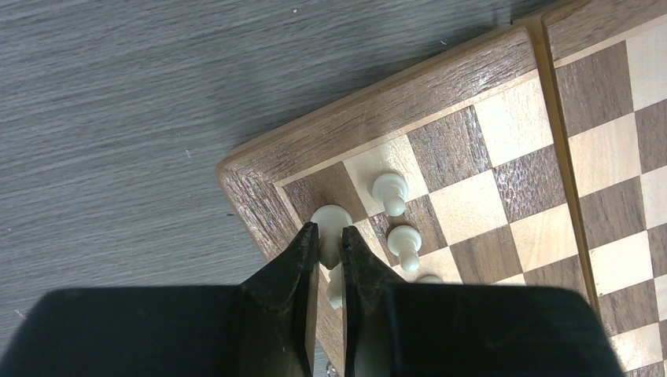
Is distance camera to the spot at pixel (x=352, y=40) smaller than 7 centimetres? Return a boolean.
false
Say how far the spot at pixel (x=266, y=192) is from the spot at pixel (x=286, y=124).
3.4 centimetres
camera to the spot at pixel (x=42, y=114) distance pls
16.9 centimetres
